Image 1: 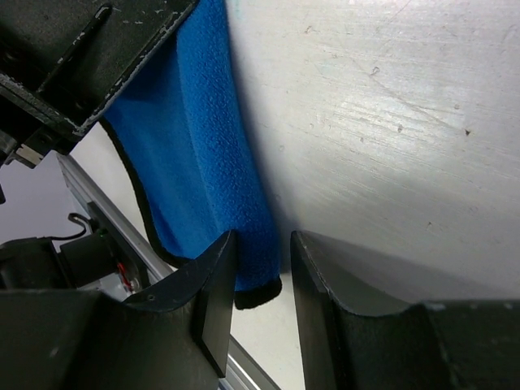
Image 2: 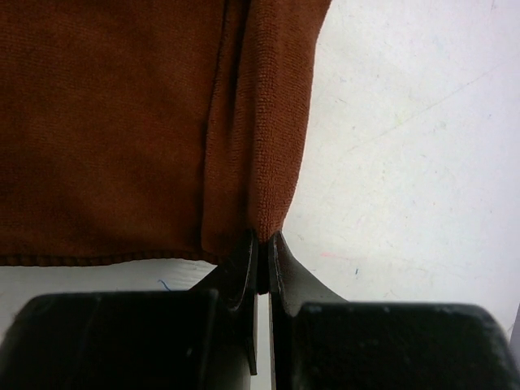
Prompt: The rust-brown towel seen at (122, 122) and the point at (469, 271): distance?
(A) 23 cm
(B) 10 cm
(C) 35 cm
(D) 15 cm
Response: C

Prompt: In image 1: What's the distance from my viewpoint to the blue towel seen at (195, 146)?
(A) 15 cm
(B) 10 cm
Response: A

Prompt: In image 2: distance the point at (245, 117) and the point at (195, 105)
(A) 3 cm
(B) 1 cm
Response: A

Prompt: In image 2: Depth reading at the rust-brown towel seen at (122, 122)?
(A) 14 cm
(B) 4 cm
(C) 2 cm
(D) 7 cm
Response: A

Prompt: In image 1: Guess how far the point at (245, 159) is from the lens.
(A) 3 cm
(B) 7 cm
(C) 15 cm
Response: C

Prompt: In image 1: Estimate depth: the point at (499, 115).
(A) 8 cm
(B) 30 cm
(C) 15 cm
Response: A

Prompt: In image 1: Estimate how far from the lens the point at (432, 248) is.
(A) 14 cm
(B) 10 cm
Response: B

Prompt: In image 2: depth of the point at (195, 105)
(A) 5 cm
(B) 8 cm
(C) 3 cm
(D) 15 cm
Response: D

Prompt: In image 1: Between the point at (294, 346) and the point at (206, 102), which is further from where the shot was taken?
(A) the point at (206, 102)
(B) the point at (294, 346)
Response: B

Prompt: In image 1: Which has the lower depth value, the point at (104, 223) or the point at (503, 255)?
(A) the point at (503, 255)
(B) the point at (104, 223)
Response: A

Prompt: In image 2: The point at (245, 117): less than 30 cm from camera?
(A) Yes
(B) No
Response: A

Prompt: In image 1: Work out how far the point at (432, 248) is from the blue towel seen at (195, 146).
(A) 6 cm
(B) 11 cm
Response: B

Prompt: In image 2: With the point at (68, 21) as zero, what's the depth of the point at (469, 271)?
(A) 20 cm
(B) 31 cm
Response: A

